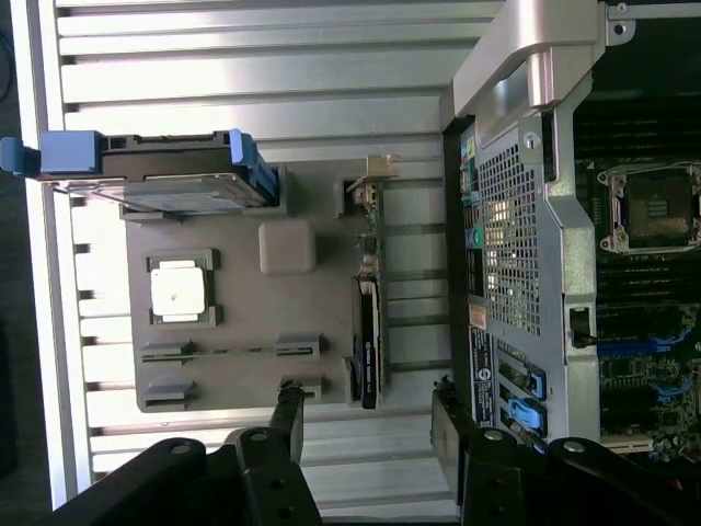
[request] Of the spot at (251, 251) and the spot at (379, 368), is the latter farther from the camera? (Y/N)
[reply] N
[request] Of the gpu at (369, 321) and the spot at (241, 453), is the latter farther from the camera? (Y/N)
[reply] N
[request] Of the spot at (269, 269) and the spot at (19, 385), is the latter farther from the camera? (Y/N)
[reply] Y
